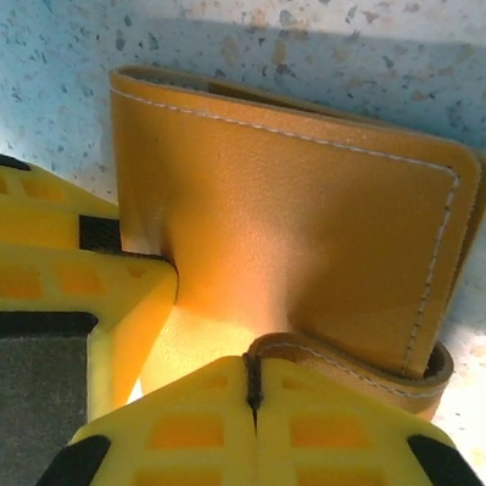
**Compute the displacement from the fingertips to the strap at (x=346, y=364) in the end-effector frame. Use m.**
0.017 right, 0.004 up and 0.000 forward

